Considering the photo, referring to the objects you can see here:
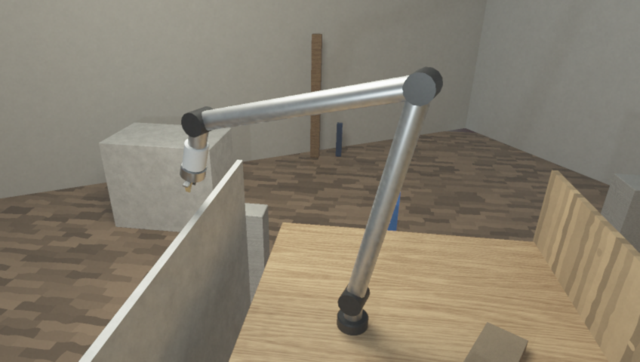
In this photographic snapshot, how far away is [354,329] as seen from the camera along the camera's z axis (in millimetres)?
1120

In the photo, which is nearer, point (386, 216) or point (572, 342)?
point (386, 216)

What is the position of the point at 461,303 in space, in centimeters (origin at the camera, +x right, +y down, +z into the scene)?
(41.5, 36.0, 125.8)

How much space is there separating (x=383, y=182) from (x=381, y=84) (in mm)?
213

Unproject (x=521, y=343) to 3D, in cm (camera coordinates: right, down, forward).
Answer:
(50.8, 41.0, 108.0)

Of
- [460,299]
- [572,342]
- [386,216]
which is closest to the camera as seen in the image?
[386,216]

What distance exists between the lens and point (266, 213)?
217.2 centimetres

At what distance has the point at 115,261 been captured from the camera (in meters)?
2.64

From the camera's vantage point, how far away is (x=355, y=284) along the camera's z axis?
42.51 inches

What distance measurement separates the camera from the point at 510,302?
4.162ft

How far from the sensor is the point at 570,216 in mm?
1317

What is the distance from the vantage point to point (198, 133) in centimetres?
107.7

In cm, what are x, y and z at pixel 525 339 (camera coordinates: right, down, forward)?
(52.4, 40.5, 109.2)

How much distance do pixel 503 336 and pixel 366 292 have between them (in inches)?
14.34

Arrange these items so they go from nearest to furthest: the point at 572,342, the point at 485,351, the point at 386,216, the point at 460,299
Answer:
the point at 386,216
the point at 485,351
the point at 572,342
the point at 460,299

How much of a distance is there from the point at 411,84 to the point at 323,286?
72.8 cm

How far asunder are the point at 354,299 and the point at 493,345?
0.36 meters

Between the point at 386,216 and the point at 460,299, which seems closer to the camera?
the point at 386,216

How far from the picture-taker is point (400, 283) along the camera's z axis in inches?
52.54

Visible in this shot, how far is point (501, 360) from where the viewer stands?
1.03 metres

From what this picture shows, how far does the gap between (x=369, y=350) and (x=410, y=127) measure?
0.59 meters

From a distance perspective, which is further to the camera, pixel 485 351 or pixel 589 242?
pixel 589 242

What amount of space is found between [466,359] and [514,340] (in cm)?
15.4
